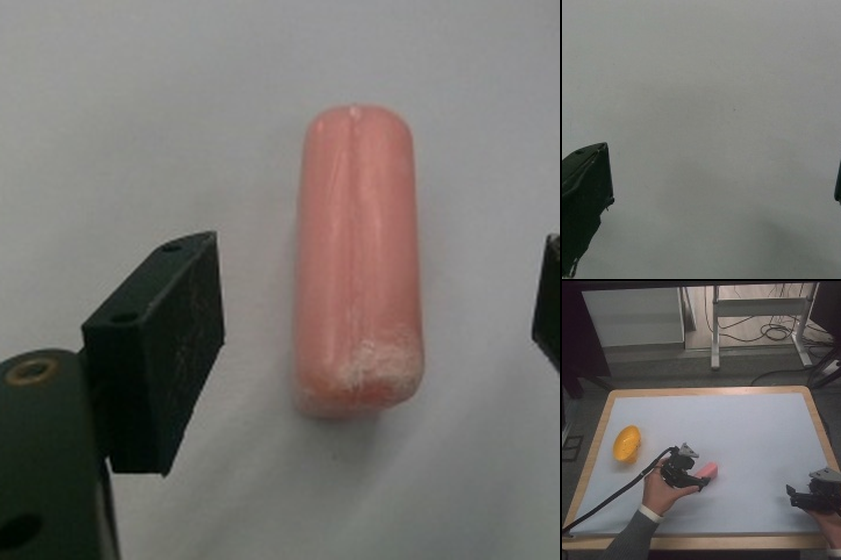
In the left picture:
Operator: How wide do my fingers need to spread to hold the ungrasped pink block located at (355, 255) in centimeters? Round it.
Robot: about 3 centimeters
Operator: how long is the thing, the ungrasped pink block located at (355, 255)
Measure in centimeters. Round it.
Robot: about 8 centimeters
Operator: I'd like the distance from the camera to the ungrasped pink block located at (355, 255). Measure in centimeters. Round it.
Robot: about 12 centimeters
